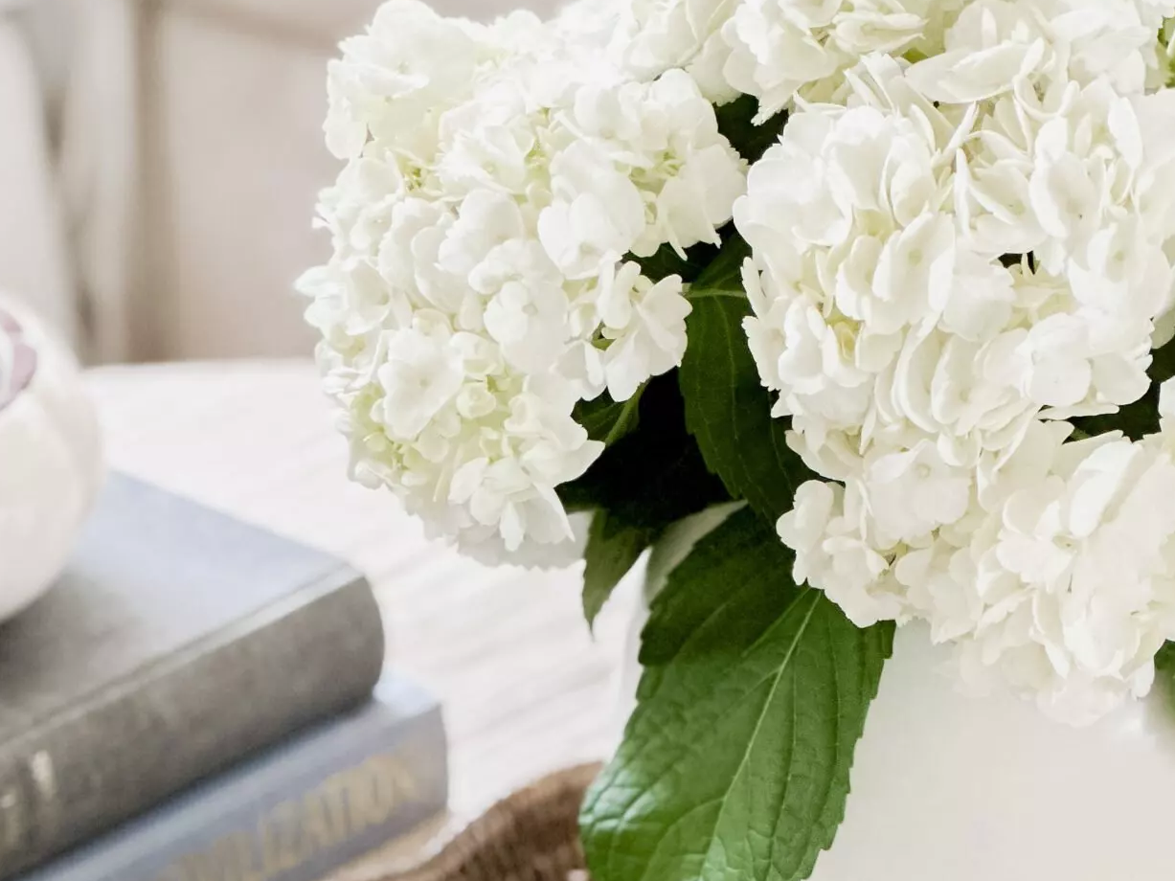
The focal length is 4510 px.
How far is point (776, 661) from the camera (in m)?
1.05
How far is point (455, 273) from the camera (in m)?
0.99
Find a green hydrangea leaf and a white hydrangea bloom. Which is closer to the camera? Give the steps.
Green hydrangea leaf: pixel (727, 755), depth ≈ 105.0 cm
White hydrangea bloom: pixel (1002, 348), depth ≈ 94.9 cm
Depths: 94.9 < 105.0
Closer to the camera: white hydrangea bloom
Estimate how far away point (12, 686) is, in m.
1.25
